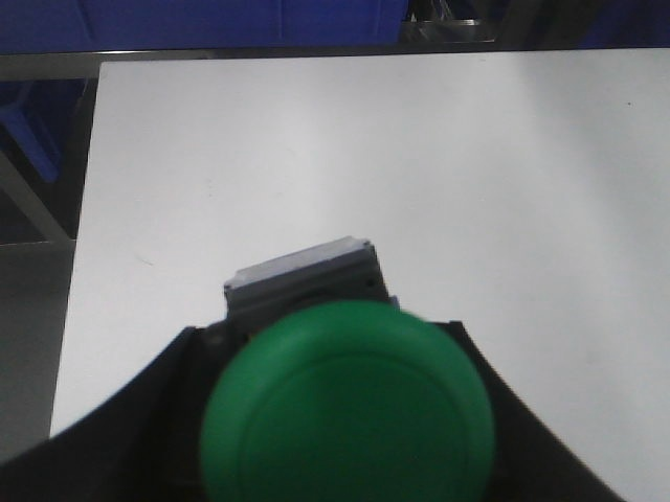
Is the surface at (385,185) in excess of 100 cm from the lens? no
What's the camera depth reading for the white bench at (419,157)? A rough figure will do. around 44 cm
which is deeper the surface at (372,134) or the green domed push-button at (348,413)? the surface at (372,134)
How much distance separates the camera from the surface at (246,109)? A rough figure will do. around 46 cm
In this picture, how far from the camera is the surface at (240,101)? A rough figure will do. around 46 cm
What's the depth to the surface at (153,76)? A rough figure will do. around 47 cm
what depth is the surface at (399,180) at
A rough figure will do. around 43 cm
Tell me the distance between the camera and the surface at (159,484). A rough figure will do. around 8 cm
